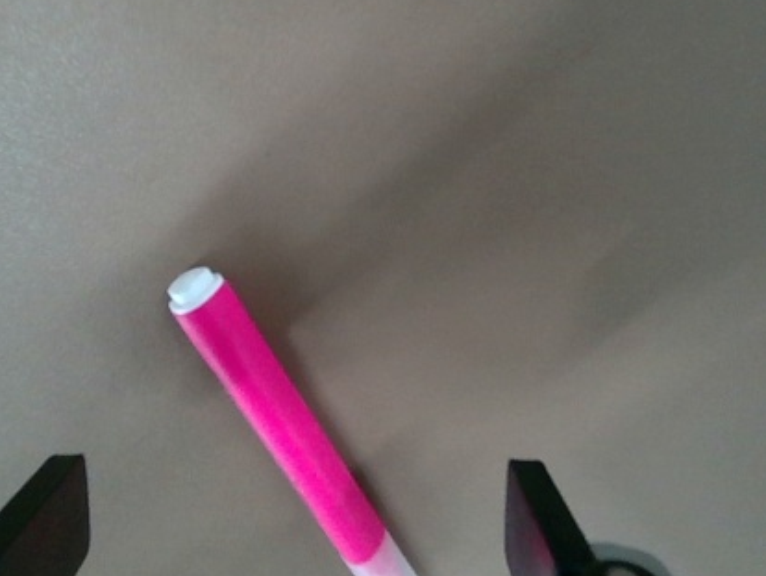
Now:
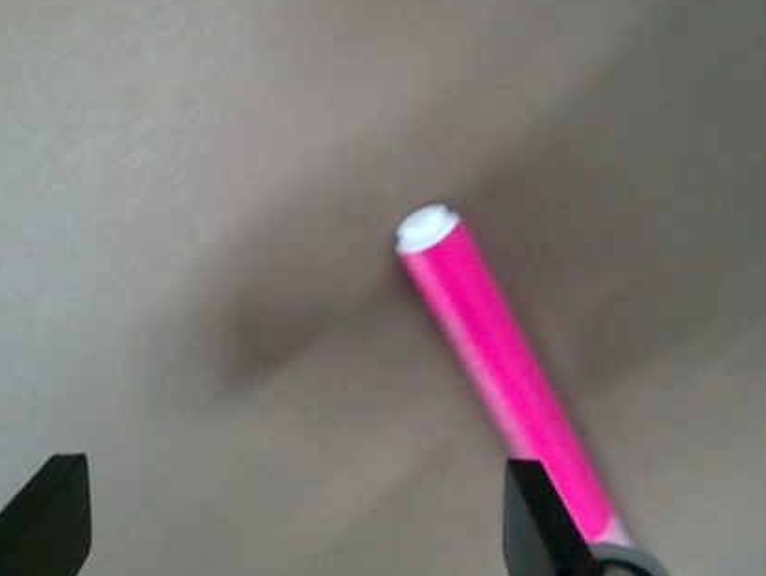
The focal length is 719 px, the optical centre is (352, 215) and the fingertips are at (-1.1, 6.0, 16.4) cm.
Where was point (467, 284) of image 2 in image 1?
[232, 340]
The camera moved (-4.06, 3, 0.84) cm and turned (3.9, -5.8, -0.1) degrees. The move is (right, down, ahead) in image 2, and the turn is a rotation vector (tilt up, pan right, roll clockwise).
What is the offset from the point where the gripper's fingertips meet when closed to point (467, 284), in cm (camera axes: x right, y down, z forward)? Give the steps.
Same point in image 1: (232, 340)
Lens distortion: small
Corrected for the turn = (232, 340) rotated by (-3.9, 5.8, 0.1) degrees = (304, 389)
Disparity in x = 304 - 467 = -163 px
Pixels from centre = 304 - 352 = -48 px
Depth = (focal length * move right - pixels from centre * move ahead) / disparity = (719 * (-4.06) - (-48) * 0.84) / (-163) = (-2919.14 - (-40.32)) / (-163) = -2878.82 / (-163) = 17.7 cm
Right of the camera = (x - centre x) * depth / focal length = (467 - 352) * 17.7 / 719 = 2.8 cm
Down from the camera = (y - centre y) * depth / focal length = (284 - 215) * 17.7 / 719 = 1.7 cm
From the fingertips = (right, down, depth) - fingertips = (2.8, 1.7, 17.7) - (-1.1, 6.0, 16.4) = (3.9, -4.3, 1.3) cm
Between the fingers? no
